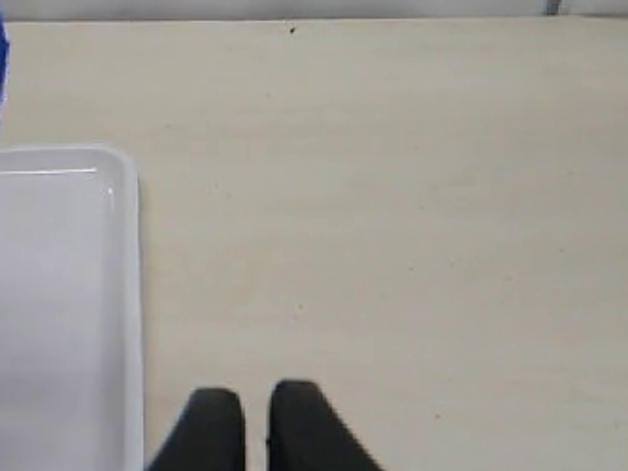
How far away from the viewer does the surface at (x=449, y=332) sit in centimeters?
41.5 cm

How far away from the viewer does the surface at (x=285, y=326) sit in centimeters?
40.9 cm

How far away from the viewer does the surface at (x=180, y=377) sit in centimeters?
37.7 cm

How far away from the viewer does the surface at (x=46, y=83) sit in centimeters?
59.1 cm

